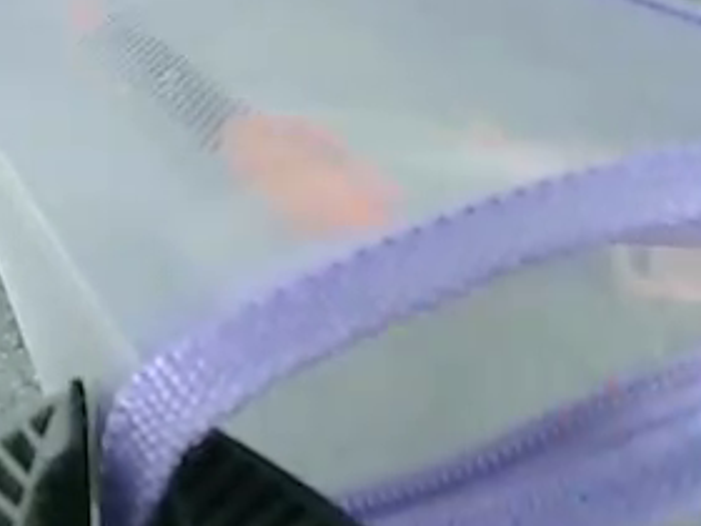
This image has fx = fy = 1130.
viewer distance to the point at column 209, row 341 = 11.0 cm
distance the point at column 176, row 477 to the point at column 209, row 341 = 1.5 cm
3D dist the point at column 276, row 341 to the point at column 624, row 184 = 3.9 cm
depth at the point at column 624, row 184 = 12.0 cm
the point at column 509, row 522 observed depth = 15.1 cm
the point at column 336, row 519 z-depth = 10.5 cm
lens-to-point at column 71, row 477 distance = 11.5 cm
the point at column 276, row 341 z distance from camera = 10.9 cm
